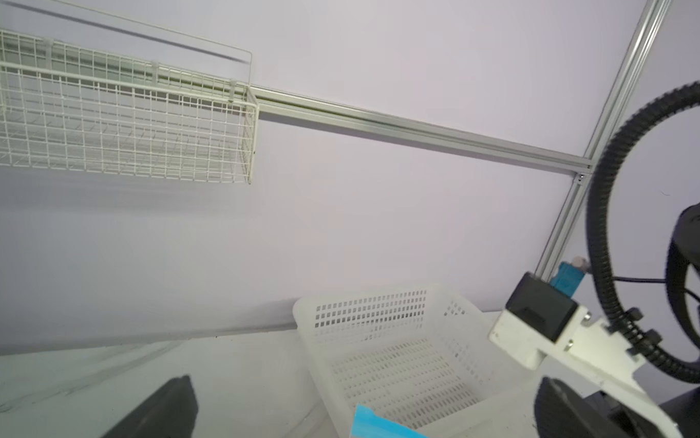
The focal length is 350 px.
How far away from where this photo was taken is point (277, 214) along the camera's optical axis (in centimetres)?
60.2

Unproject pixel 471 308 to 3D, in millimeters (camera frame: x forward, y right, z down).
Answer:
(670, 238, 161)

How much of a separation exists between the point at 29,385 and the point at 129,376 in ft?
0.365

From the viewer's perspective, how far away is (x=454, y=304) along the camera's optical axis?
2.291 feet

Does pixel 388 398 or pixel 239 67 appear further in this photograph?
pixel 388 398

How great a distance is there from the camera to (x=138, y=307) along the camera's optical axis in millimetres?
587

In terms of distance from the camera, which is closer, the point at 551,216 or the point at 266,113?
the point at 266,113

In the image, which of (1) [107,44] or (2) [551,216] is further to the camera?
(2) [551,216]

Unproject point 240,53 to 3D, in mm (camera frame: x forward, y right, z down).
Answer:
(479, -150, -215)

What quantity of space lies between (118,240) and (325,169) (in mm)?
327

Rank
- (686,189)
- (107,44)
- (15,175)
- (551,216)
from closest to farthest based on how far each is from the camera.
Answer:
1. (107,44)
2. (15,175)
3. (686,189)
4. (551,216)

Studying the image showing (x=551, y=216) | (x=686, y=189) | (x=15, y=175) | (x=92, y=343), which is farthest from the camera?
(x=551, y=216)

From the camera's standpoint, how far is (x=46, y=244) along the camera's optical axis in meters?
0.510

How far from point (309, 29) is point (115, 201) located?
0.363m

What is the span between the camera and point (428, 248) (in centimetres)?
74.8

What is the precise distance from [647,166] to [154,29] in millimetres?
935

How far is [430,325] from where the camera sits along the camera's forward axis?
73.1 cm

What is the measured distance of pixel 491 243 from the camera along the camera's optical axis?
0.813 metres

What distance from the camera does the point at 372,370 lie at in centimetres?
62.0

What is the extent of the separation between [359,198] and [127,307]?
0.413 metres

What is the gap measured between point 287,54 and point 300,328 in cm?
37.5

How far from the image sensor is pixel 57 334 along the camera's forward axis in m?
0.561

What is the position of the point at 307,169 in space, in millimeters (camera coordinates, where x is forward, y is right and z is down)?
(586, -70, -80)
